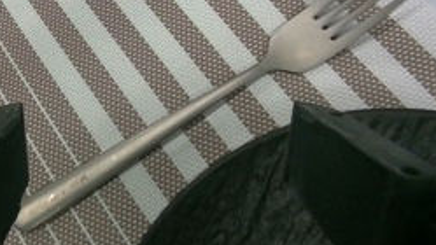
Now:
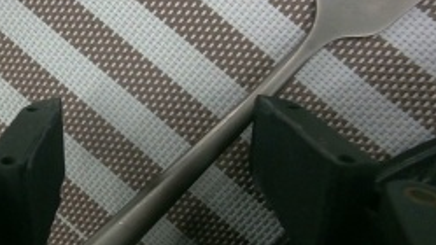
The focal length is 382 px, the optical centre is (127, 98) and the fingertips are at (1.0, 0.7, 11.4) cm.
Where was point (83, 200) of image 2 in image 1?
[86, 138]
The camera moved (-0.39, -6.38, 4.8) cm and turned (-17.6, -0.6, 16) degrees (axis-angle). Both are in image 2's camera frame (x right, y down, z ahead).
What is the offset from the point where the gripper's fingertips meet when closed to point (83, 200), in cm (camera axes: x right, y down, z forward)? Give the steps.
Match in image 1: (86, 138)
Lens distortion: small
With the camera's turn undone = (86, 138) rotated by (17.6, 0.6, -16) degrees = (86, 30)
Shift in y = 30 - 200 = -170 px
Pixels from centre = 30 - 98 = -68 px
Depth = (focal length × move down - pixels from centre × move ahead) / shift = (382 × (-6.38) - (-68) × 4.8) / (-170) = (-2437.16 - (-326.4)) / (-170) = -2110.76 / (-170) = 12.4 cm
Right of the camera = (x - centre x) × depth / focal length = (83 - 127) × 12.4 / 382 = -1.4 cm
Down from the camera = (y - centre y) × depth / focal length = (200 - 98) × 12.4 / 382 = 3.3 cm
Offset = (right, down, depth) - fingertips = (-1.4, 3.3, 12.4) - (1.0, 0.7, 11.4) = (-2.4, 2.6, 1.0) cm
Would the fingertips close on that exact spot? no
